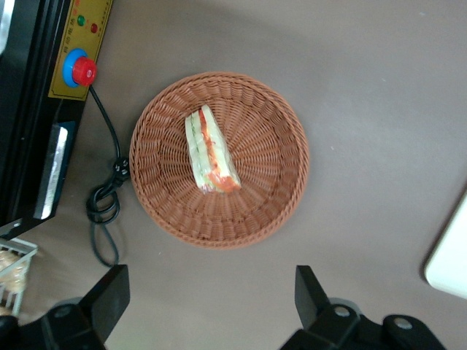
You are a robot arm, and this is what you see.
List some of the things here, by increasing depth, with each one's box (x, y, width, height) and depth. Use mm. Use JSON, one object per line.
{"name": "black machine", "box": [0, 0, 112, 239], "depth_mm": 355}
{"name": "wrapped sandwich", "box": [185, 105, 56, 88], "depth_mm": 392}
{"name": "brown wicker basket", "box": [130, 72, 179, 177], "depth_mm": 489}
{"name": "white plastic basket", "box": [0, 238, 38, 78], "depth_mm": 545}
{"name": "white rectangular object", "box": [425, 192, 42, 107], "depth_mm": 545}

